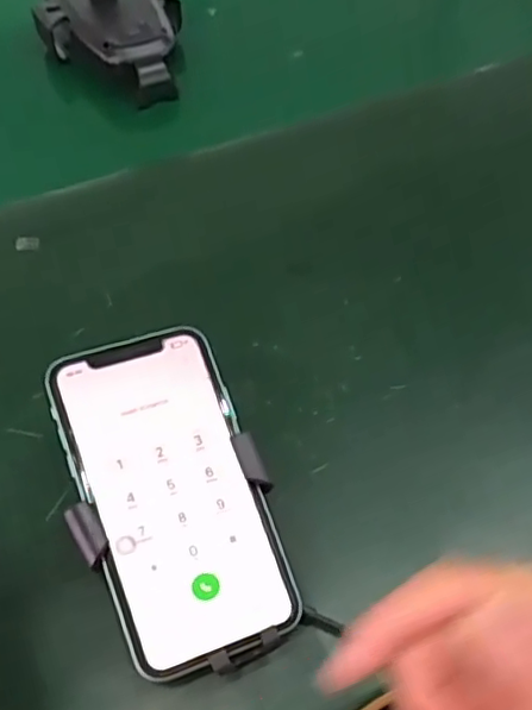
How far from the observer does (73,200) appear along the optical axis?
0.442 metres

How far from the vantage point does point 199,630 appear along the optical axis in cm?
28.6

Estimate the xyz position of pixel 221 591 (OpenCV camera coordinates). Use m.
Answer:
(-0.020, 0.105, 0.294)

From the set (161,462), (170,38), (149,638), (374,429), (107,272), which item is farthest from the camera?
(170,38)

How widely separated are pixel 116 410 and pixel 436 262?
226mm

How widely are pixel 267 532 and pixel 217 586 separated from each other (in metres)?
0.033

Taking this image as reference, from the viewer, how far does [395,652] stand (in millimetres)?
188

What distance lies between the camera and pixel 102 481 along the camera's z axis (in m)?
0.306

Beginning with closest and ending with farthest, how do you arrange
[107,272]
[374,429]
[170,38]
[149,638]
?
[149,638] → [374,429] → [107,272] → [170,38]

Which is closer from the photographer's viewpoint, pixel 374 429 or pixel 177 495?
pixel 177 495

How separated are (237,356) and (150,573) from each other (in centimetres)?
13.9

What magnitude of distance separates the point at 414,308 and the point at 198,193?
0.495 feet

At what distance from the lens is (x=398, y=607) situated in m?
0.192

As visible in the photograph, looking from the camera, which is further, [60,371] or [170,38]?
[170,38]

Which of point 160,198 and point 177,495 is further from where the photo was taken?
point 160,198

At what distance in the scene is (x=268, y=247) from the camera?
0.427 m

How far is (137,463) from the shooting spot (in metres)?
0.311

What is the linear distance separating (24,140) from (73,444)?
0.977 feet

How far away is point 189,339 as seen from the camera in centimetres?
33.2

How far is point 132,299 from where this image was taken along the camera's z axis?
408mm

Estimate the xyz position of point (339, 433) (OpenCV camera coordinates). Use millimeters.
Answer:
(40, 44, 369)

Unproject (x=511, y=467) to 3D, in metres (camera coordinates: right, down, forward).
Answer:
(0.132, 0.061, 0.356)
